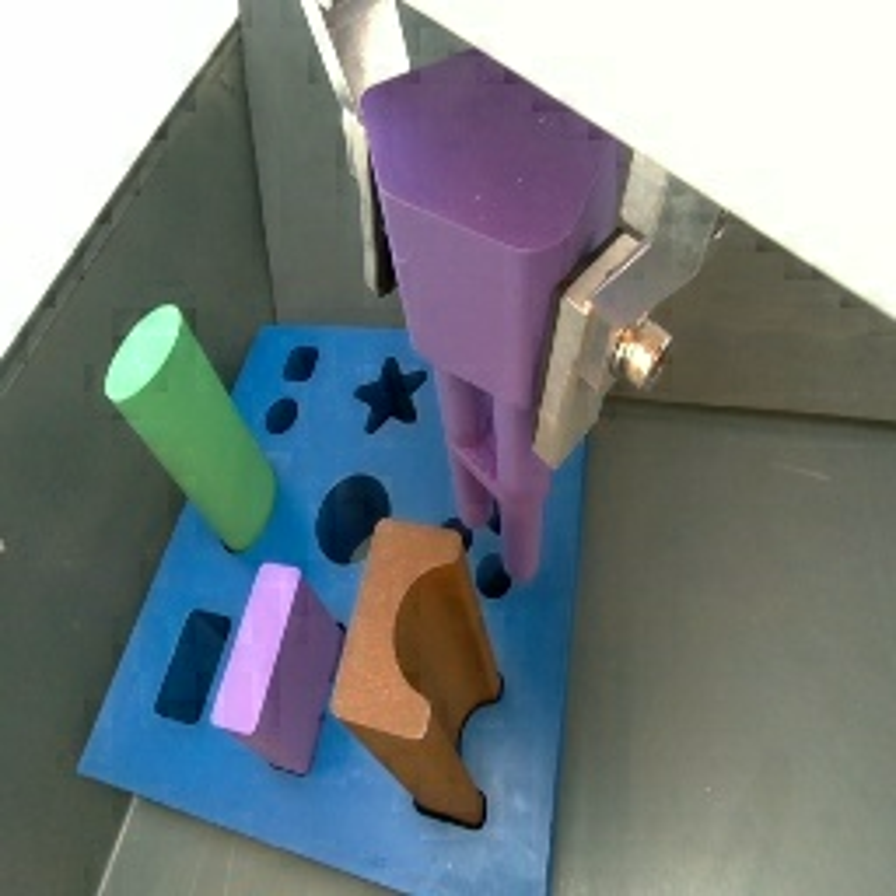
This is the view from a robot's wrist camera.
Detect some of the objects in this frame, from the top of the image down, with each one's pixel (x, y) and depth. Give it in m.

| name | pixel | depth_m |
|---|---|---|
| green cylinder | [159, 379] | 0.236 |
| blue peg board | [327, 404] | 0.344 |
| brown arch block | [418, 659] | 0.183 |
| purple rectangular block | [281, 666] | 0.223 |

